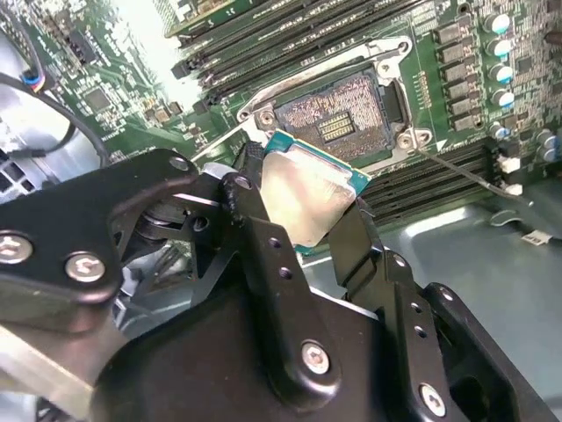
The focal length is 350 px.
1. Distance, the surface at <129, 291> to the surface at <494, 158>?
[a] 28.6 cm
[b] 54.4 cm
a
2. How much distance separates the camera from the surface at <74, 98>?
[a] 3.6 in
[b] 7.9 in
b
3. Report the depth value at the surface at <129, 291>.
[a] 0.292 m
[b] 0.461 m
a
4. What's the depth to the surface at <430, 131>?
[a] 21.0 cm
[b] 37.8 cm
a
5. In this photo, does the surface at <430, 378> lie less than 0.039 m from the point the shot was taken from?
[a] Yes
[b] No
b
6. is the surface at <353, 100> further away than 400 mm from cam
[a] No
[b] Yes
a
